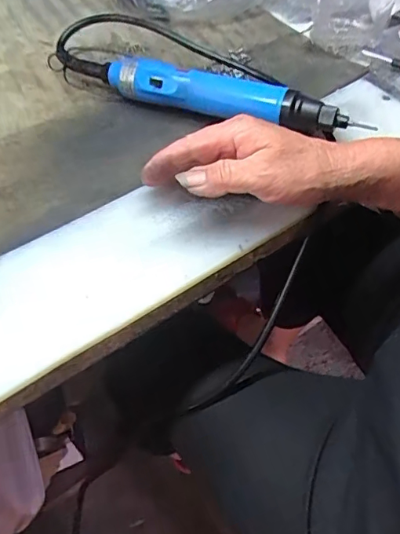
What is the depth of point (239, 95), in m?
0.404
